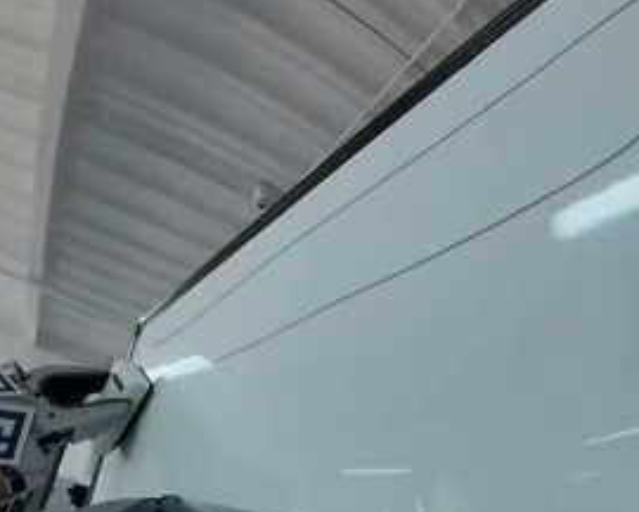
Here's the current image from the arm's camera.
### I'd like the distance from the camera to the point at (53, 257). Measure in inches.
86.9

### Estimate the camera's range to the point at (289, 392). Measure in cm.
24.8

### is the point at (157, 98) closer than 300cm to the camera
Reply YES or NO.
YES.

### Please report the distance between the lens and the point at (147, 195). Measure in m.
1.932

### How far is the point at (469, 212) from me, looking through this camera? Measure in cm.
22.5

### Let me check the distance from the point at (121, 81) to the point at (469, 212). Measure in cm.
172.8

